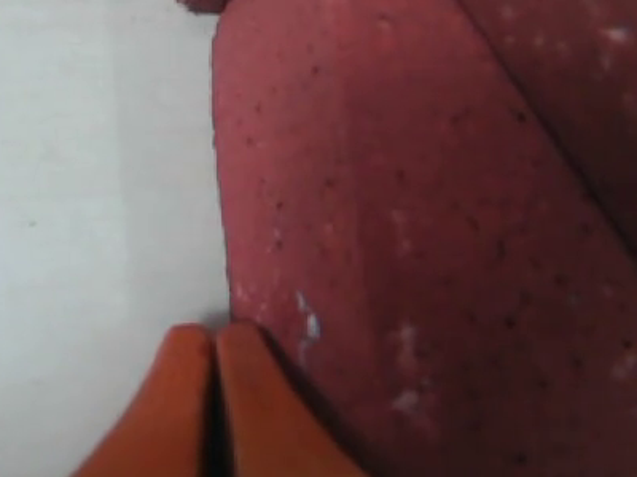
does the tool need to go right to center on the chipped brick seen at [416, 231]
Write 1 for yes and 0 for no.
1

